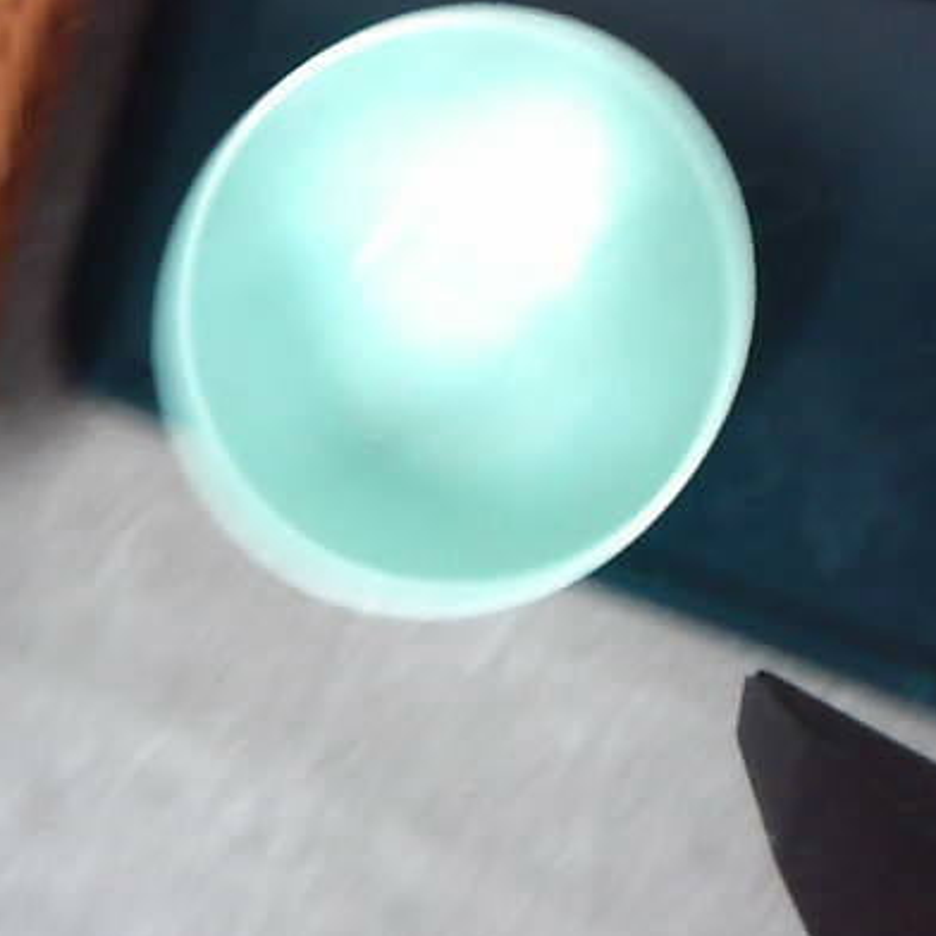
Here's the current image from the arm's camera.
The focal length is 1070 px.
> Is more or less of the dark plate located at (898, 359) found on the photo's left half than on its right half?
Less
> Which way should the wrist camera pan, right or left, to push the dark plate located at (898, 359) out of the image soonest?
Left
